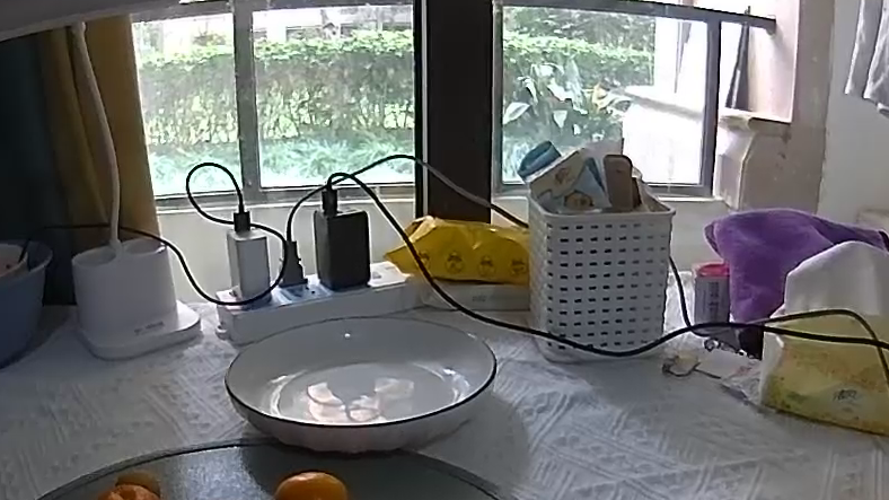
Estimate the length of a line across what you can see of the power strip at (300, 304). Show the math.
Real size ≈ 17.9 cm
Edges: (218, 320), (417, 282)
Apparent size = √((417 − 218)² + (320 − 282)²) = 203 px
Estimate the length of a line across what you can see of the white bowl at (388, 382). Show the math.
Real size ≈ 17.2 cm
Edges: (230, 397), (495, 374)
Apparent size = √((495 − 230)² + (397 − 374)²) = 266 px
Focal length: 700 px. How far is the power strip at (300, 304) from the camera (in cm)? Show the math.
Distance = focal length × real size / apparent size = 700 × 17.9 / 203 = 61.7 cm
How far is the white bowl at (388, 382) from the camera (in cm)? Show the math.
Distance = focal length × real size / apparent size = 700 × 17.2 / 266 = 45.3 cm
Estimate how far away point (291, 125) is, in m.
2.05
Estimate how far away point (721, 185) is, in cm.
214.2
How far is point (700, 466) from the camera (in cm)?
37.9
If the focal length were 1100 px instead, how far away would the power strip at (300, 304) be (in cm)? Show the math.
Distance = focal length × real size / apparent size = 1100 × 17.9 / 203 = 97.0 cm
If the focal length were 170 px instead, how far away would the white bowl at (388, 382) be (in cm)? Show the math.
Distance = focal length × real size / apparent size = 170 × 17.2 / 266 = 11.0 cm
